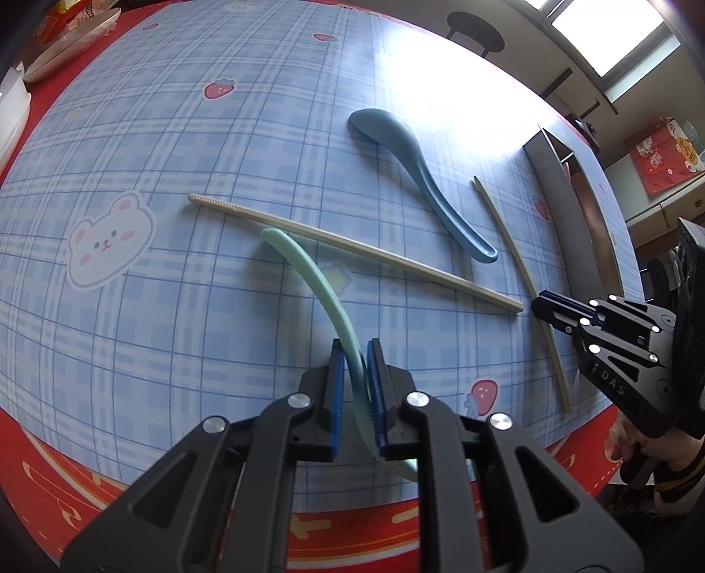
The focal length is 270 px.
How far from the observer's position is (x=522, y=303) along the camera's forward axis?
0.591 feet

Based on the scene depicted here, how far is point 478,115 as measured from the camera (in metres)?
0.25

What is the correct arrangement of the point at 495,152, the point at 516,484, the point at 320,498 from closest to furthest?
the point at 516,484, the point at 320,498, the point at 495,152

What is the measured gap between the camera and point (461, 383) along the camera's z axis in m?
0.15

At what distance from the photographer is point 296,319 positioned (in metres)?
0.13

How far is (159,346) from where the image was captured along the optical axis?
103mm

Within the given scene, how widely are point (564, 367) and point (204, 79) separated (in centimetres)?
40.1

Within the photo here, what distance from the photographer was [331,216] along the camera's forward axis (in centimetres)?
15.0

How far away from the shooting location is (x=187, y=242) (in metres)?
0.12

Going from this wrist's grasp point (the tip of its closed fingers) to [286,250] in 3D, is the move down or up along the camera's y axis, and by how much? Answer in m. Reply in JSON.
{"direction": "up", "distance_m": 0.049}

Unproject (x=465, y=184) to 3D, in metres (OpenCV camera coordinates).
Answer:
(0.091, -0.079, 0.195)

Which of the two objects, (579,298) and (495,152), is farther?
(495,152)

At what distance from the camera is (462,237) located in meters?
0.17

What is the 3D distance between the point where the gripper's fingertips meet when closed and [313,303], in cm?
3.1

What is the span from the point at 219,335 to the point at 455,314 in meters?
0.13

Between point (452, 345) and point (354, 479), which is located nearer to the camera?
point (354, 479)

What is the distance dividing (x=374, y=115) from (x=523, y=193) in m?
0.17

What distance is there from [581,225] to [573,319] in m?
0.12

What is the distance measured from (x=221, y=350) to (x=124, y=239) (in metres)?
0.09

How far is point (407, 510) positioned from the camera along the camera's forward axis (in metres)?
0.11

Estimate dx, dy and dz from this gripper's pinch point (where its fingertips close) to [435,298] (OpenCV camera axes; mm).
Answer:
(50, -26, 25)

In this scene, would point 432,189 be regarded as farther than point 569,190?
No

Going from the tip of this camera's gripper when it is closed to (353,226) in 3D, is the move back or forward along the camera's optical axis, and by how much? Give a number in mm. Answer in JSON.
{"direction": "forward", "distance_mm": 22}

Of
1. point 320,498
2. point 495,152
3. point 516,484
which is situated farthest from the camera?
point 495,152

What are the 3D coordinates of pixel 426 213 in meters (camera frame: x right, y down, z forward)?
(0.049, -0.047, 0.172)

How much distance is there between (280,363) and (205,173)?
11.6 centimetres

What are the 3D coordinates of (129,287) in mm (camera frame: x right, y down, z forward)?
(-114, 2, 104)
